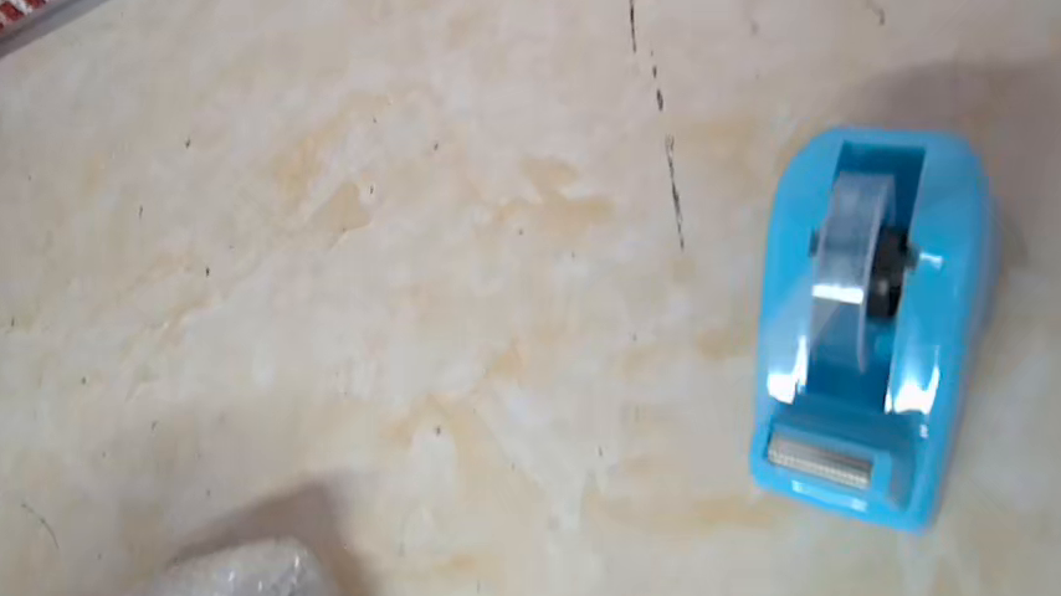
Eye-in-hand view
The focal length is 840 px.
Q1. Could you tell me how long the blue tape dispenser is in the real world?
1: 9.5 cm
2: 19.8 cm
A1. 1: 9.5 cm

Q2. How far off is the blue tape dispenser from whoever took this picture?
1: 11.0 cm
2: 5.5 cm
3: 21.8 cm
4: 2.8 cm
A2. 3: 21.8 cm

